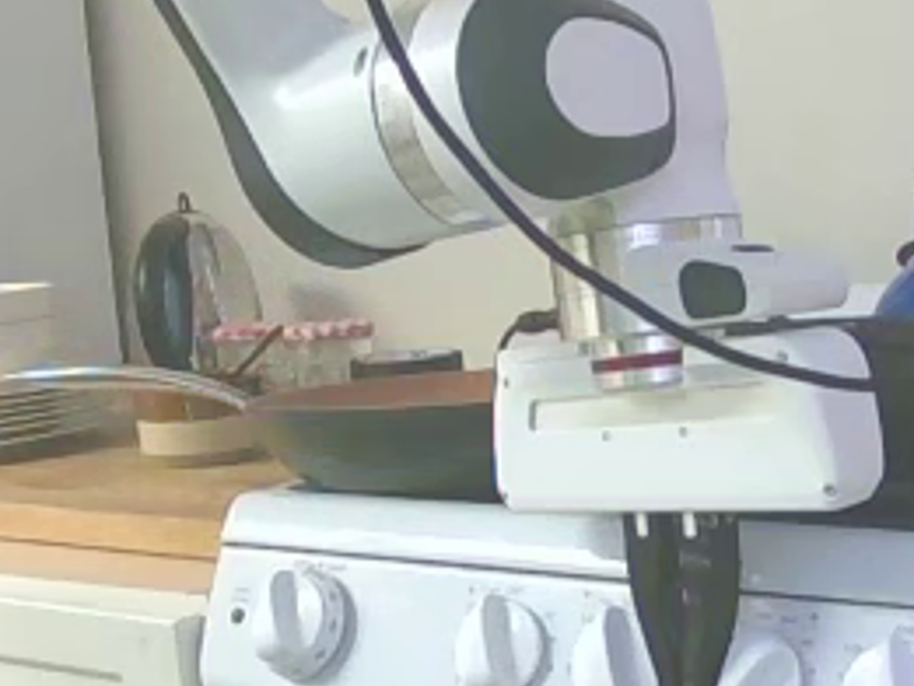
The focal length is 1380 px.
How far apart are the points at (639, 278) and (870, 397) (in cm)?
10.7
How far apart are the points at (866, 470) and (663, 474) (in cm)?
9.2
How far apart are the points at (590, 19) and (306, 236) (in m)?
0.155
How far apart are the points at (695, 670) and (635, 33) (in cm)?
27.4
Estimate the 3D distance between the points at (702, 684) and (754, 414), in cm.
12.9
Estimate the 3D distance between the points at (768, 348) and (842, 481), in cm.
6.0
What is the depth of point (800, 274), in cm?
55.8
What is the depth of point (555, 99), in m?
0.497
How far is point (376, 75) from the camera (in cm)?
51.5
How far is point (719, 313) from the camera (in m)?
0.554
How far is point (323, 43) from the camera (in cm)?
55.1
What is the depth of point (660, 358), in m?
0.588
